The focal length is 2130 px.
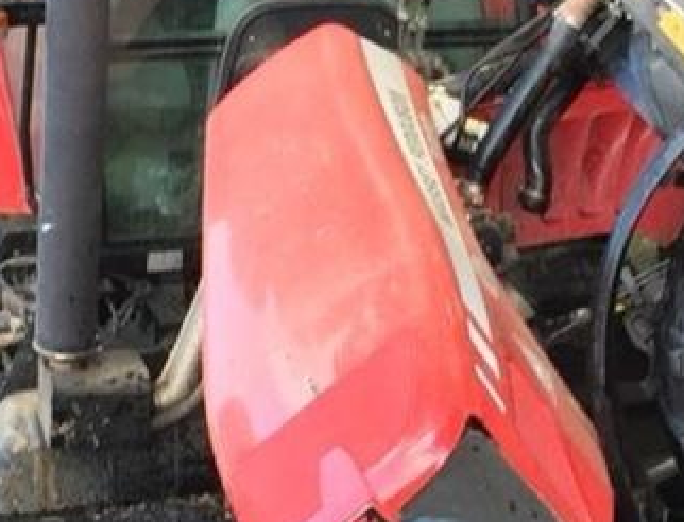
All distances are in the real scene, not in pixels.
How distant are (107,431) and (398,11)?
3.70ft

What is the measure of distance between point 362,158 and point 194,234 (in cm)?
101

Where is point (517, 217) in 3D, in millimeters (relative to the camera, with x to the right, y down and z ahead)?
(397, -98, 4814)

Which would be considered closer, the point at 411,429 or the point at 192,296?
the point at 411,429

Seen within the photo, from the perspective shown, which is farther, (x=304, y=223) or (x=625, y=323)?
(x=625, y=323)

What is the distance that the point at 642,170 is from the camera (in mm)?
4577

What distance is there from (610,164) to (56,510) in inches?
57.8

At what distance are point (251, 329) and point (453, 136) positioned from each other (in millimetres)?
1113

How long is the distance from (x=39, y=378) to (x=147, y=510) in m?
1.09

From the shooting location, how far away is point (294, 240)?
3714mm

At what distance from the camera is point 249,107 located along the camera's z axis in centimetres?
413

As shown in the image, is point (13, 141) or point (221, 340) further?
point (13, 141)

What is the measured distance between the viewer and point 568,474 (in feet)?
11.8

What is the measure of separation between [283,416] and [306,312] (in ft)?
0.62

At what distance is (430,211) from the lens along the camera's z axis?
374cm

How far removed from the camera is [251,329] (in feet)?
12.0

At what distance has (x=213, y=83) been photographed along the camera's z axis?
463cm

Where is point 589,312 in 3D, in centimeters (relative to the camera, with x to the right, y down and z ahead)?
(53, 11, 459)

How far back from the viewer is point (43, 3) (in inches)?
184

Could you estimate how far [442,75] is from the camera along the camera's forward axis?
4.82 metres

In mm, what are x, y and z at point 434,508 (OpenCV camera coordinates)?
(149, 397, 3443)
